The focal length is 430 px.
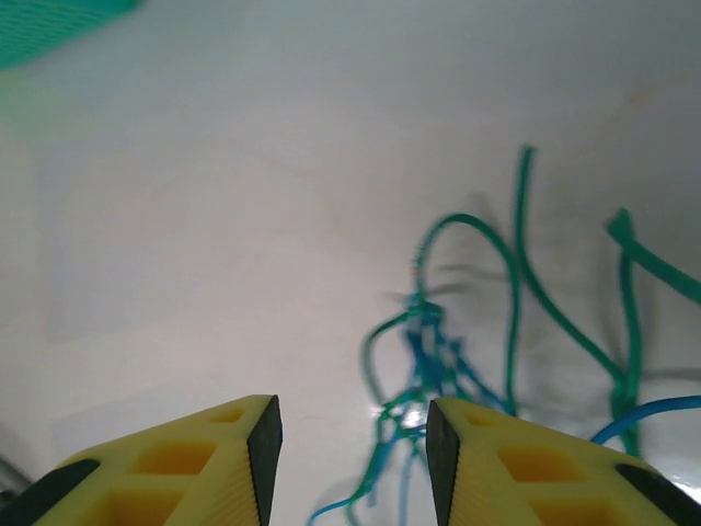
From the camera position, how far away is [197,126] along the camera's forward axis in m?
0.222

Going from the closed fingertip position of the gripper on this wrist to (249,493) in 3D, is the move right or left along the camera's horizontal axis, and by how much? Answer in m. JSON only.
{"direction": "left", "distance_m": 0.018}

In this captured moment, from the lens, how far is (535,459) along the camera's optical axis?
71mm

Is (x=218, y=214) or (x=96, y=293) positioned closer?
(x=218, y=214)

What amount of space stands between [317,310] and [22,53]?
28.7cm

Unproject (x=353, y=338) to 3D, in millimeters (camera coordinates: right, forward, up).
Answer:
(2, 178, -31)

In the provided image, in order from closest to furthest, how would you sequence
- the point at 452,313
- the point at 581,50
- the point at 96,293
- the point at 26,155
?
1. the point at 581,50
2. the point at 452,313
3. the point at 96,293
4. the point at 26,155

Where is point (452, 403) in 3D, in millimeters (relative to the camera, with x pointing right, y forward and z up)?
(21, 85, -28)

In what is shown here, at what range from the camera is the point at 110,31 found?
0.260 m

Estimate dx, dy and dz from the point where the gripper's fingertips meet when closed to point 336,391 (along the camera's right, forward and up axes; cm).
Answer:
(-0.6, 9.1, -2.2)

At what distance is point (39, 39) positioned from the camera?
265mm

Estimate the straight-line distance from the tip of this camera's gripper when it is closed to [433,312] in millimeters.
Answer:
71

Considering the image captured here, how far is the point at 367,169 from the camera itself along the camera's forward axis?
167 millimetres

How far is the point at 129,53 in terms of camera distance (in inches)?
9.86

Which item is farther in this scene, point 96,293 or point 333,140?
point 96,293

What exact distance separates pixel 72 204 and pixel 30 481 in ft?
0.948

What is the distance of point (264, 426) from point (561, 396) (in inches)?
3.90

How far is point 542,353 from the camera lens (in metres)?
0.136

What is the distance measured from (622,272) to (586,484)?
0.272 feet

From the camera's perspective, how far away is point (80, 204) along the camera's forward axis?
0.987ft

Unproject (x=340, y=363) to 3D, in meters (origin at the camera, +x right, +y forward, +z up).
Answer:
(-0.004, 0.183, -0.042)

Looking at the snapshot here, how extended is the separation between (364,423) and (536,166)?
4.67 inches

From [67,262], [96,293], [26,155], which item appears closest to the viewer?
[96,293]

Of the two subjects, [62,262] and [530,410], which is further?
[62,262]

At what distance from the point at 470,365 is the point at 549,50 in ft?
0.339

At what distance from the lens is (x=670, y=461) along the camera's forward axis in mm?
120

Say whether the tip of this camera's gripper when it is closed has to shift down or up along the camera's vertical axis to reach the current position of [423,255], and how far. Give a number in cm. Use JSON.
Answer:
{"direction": "up", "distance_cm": 3.6}
